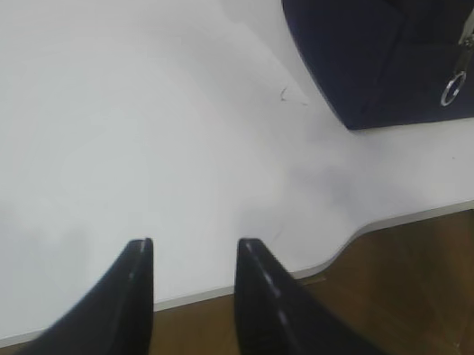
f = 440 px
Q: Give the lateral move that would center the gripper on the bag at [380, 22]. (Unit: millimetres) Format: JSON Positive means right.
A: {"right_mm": 139}
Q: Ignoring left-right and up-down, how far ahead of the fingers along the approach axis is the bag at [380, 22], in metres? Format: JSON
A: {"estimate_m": 0.241}
